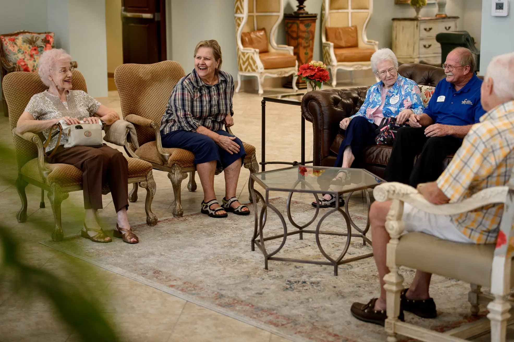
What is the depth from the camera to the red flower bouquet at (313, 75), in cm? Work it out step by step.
Edges: (301, 65), (322, 87)
Physical size across the line of sight: about 25.4 cm
Apparent size = sqrt((322 - 301)^2 + (87 - 65)^2) = 30 px
Focal length: about 630 px
Depth = focal length * physical size / apparent size = 630 * 25.4 / 30 = 533.4 cm
